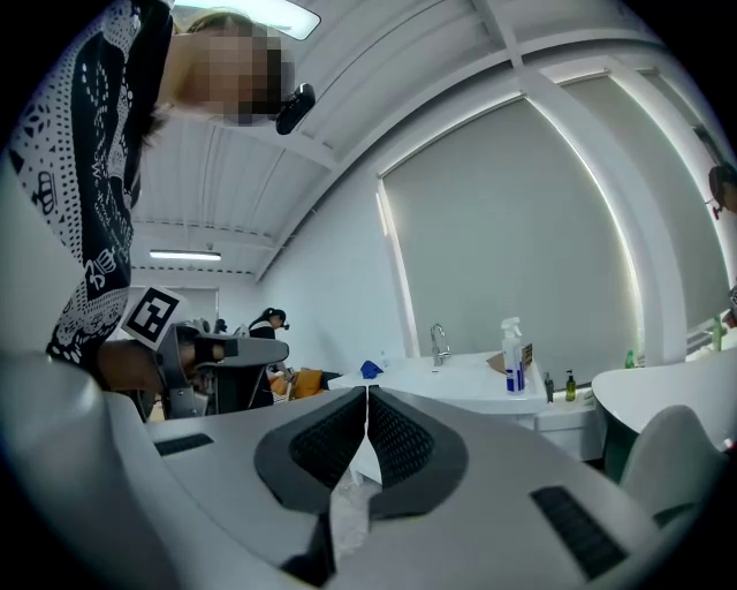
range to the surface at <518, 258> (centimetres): 85.9
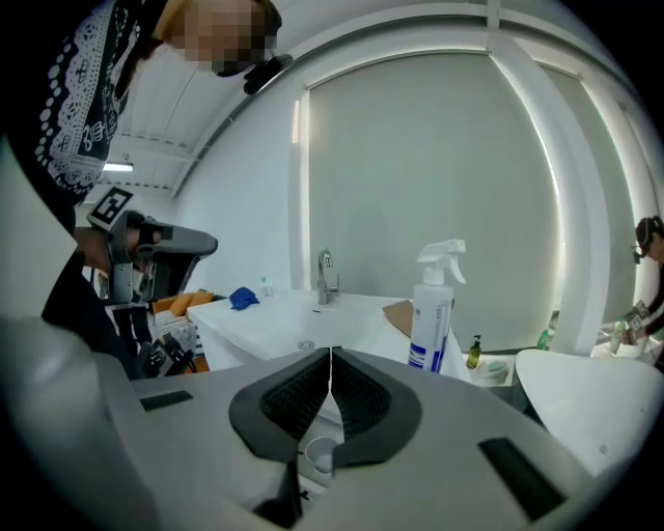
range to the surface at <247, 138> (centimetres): 109.8
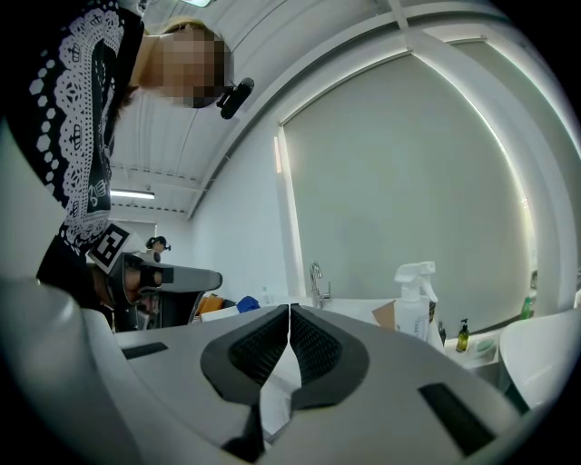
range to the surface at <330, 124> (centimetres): 92.6
